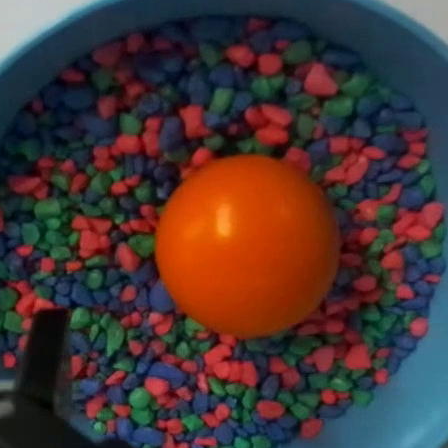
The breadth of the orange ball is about 50 millimeters.
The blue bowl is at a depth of 237 millimeters.
